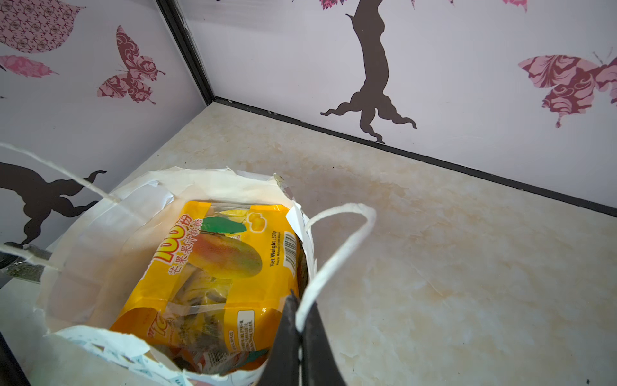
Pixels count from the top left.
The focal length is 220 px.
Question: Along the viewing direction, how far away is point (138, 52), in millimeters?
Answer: Around 602 millimeters

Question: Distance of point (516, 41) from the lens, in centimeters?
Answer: Around 35.1 centimeters

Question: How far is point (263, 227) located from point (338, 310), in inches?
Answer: Around 9.1 inches

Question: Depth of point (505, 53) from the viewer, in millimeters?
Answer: Around 366 millimeters

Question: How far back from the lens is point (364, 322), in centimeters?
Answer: Around 35.0 centimeters

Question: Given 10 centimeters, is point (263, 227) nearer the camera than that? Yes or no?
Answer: No

